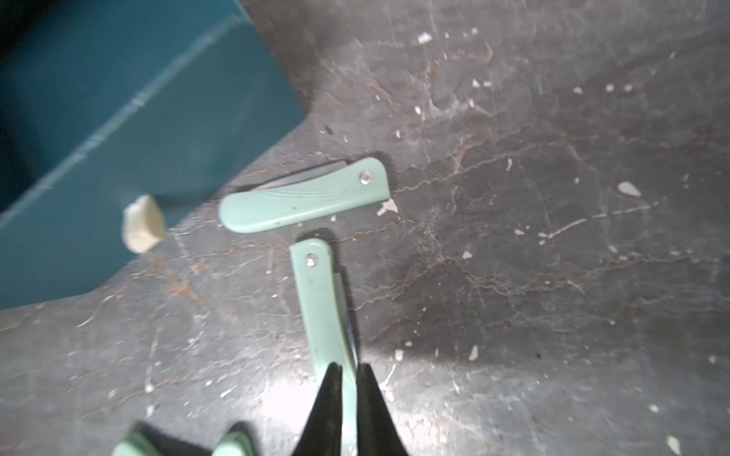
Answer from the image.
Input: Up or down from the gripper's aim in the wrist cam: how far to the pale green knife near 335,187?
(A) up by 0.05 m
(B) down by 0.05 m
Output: (A) up by 0.05 m
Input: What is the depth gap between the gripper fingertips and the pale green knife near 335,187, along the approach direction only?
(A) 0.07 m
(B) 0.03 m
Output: (A) 0.07 m
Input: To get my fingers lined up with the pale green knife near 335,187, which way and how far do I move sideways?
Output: Left by 0.01 m.
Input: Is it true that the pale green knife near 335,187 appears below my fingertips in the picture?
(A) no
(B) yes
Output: (A) no
